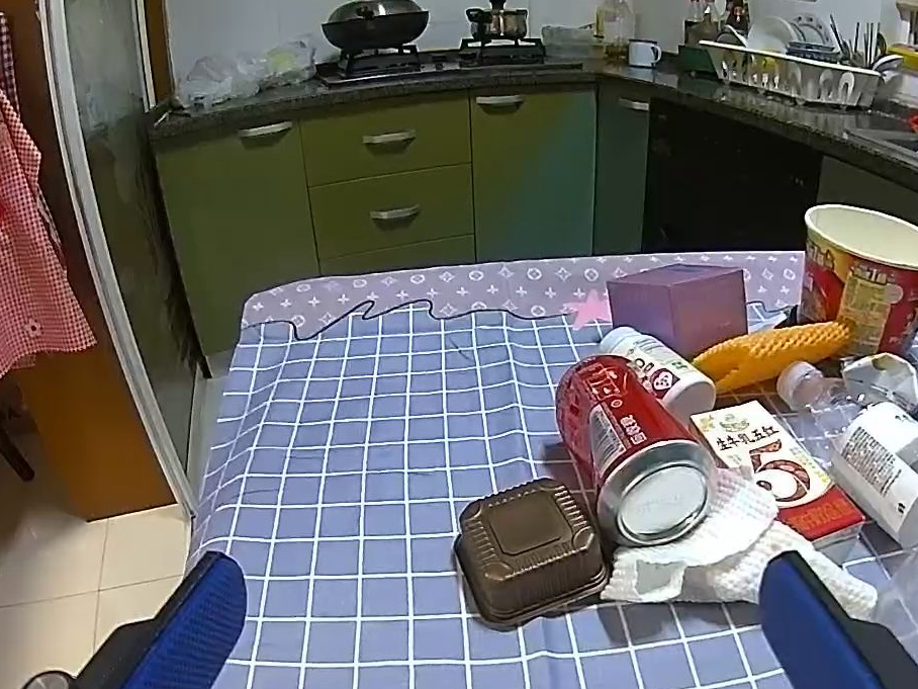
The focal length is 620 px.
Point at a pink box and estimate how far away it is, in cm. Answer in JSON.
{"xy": [695, 306], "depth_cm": 42.2}
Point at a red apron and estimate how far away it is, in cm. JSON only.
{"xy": [3, 291], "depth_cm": 82.2}
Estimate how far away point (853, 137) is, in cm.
95.3
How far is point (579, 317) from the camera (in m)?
0.527
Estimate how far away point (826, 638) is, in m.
0.081
